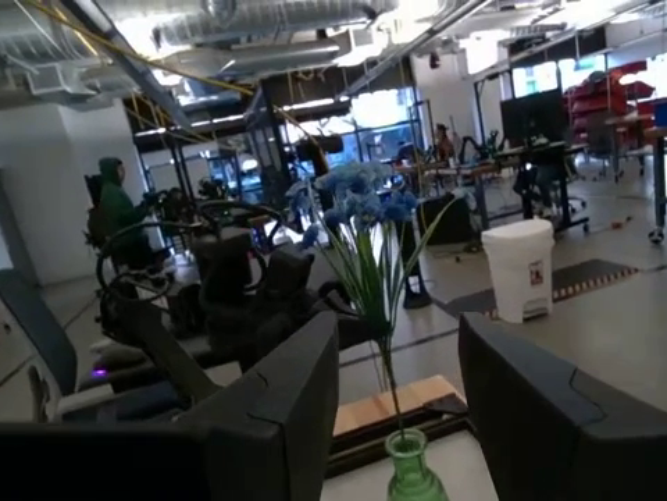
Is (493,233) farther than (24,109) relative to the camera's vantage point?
No

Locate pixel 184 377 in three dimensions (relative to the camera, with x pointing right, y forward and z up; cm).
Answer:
(-21.3, 65.9, -18.3)

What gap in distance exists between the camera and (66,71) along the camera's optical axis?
4738mm

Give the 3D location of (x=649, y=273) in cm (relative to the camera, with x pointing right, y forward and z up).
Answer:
(231.2, 314.1, -16.7)

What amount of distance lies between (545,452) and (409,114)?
18.862ft

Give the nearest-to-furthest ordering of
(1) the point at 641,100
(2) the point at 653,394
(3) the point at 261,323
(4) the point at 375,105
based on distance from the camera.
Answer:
(3) the point at 261,323
(2) the point at 653,394
(1) the point at 641,100
(4) the point at 375,105

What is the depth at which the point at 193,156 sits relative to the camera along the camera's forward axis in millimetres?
5474

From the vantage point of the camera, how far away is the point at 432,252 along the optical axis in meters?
4.933

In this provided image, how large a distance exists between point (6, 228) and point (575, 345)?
6.202 meters

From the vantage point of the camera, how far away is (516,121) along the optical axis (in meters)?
4.413

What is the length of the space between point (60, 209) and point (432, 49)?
4.968 m

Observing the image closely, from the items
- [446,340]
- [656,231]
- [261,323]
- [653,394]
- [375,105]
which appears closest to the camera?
[261,323]

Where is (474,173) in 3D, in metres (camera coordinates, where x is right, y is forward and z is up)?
(1.524, 4.786, 0.832)

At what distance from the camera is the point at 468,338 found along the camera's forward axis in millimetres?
95

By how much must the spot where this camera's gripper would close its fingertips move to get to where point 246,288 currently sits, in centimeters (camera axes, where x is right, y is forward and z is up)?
(-11.3, 40.1, -2.3)

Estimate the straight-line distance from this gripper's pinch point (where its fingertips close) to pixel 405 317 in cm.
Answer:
336.4

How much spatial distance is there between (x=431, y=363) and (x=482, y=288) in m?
1.221

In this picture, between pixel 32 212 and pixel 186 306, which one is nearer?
pixel 186 306

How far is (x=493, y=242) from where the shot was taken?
2828 millimetres

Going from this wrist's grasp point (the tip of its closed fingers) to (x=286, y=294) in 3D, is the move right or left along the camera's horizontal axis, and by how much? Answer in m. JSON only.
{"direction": "left", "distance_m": 0.067}

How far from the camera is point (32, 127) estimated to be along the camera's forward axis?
5606mm

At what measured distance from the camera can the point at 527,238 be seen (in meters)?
2.714

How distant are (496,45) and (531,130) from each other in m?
1.690

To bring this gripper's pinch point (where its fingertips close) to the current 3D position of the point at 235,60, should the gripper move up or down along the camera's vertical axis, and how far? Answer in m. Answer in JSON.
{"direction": "up", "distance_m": 2.193}

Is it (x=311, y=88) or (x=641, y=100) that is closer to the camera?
(x=641, y=100)

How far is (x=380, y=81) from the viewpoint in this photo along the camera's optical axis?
5564 millimetres

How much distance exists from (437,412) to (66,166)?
20.127 feet
